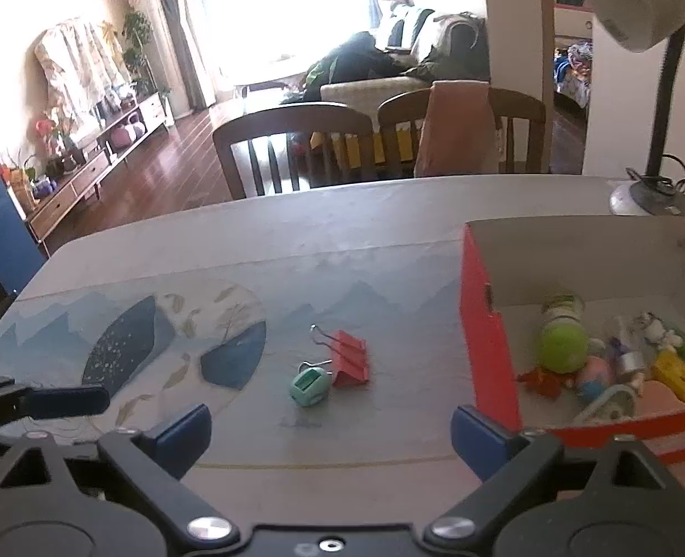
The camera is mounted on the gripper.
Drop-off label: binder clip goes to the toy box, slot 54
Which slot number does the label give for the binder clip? The label gives slot 54 for the binder clip.
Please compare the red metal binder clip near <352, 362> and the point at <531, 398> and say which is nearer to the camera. point at <531, 398>
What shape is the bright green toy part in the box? Round, like a ball
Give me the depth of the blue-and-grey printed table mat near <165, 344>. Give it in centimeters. 44.0
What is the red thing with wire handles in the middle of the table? It is a binder clip.
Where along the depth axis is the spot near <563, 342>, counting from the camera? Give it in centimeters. 29.6
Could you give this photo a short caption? A robot gripper reaches over a dining table with a red binder clip, a small green object and a box of toys.
